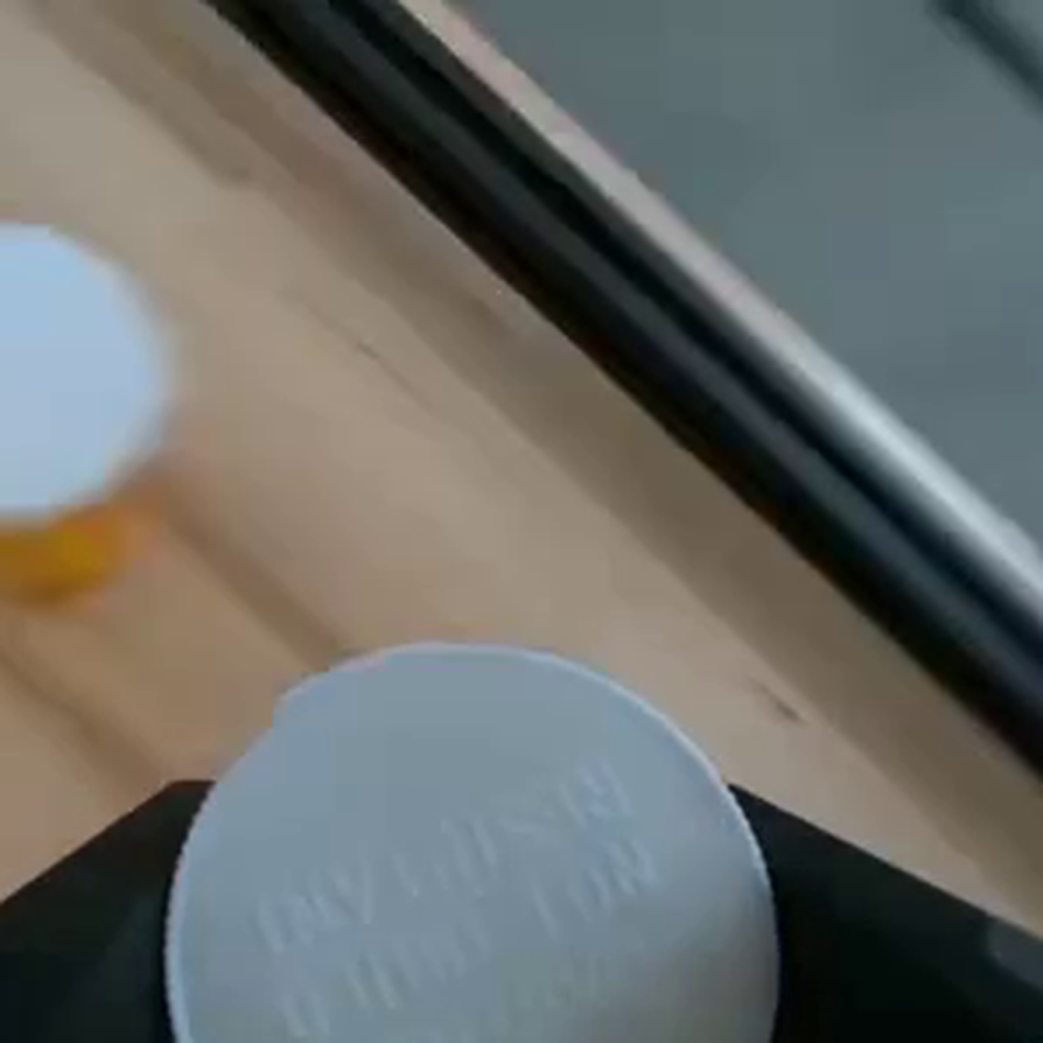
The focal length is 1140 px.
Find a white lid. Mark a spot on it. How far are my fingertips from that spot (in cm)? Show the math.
Where the fingertips would meet: at (466, 822), depth: about 10.9 cm
White lid: at (474, 957), depth: about 8.1 cm
Ahead = object depth - fingertip depth = 8.1 - 10.9 = -2.8 cm
Right of the fingertips: about -0.2 cm
Down from the fingertips: about 0.5 cm
Distance = sqrt(ahead^2 + right^2 + down^2) = sqrt((-2.8)^2 + (-0.2)^2 + 0.5^2) = 2.9 cm
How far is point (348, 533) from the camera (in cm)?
23.2
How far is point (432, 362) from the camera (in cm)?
24.4
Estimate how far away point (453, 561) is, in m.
0.235
